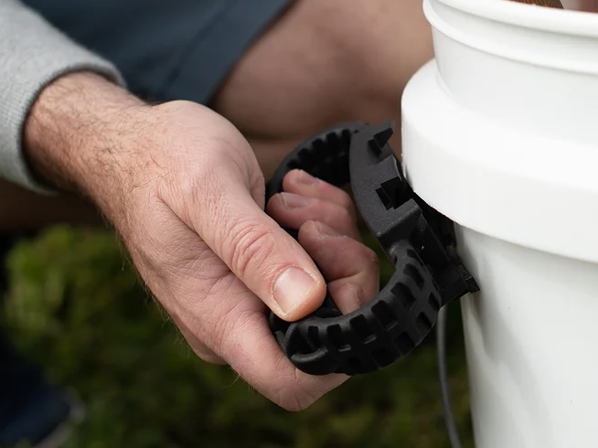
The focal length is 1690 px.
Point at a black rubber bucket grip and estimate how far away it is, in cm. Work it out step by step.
Position in the image: (399, 240)
Edges: (372, 128), (375, 368)
Size in the image = sqrt((375 - 372)^2 + (368 - 128)^2) = 240 px
Actual size ≈ 11.0 cm
Depth = focal length * actual size / size in the image = 1690 * 11.0 / 240 = 77.5 cm
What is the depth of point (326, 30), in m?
1.11
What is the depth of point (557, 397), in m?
0.77
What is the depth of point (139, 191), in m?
0.83
